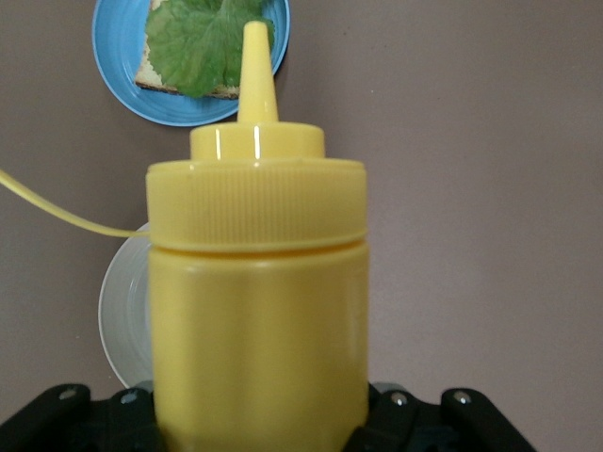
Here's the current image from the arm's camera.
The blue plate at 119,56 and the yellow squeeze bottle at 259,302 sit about 0.396 m from each other.
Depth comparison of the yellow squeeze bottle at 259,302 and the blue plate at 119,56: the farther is the blue plate.
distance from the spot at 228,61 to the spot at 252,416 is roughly 0.339 m
